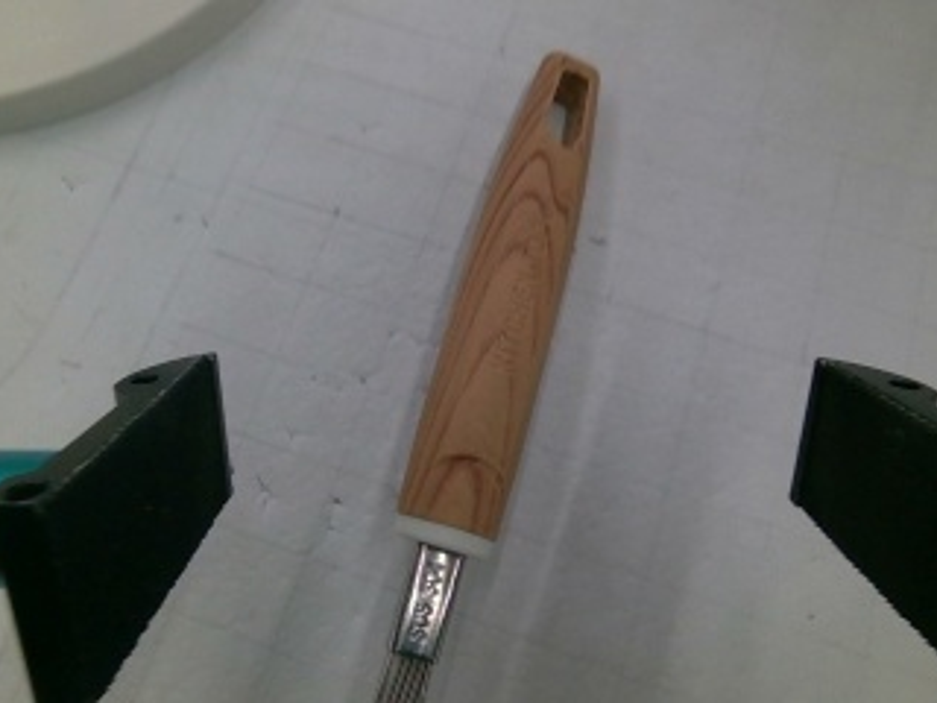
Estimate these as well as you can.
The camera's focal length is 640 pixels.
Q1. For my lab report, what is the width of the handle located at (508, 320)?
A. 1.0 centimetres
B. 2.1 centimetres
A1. B.

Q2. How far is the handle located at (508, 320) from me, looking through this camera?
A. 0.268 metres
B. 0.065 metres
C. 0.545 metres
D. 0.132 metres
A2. D.

